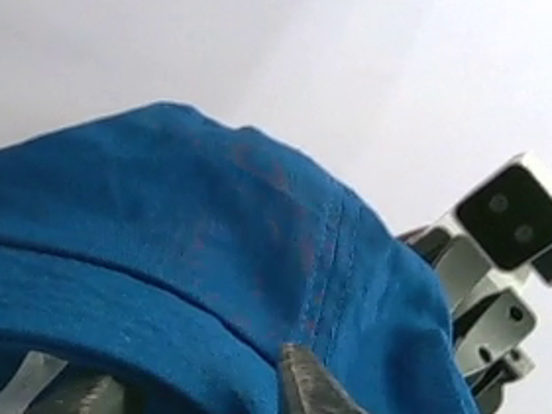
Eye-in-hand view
The estimated distance from the surface at (252, 4) to the surface at (478, 334) is 0.394 m.
The image puts the surface at (146, 14) at a depth of 0.603 m.
From the viewpoint of this photo, the surface at (372, 310) is 0.230 m away.
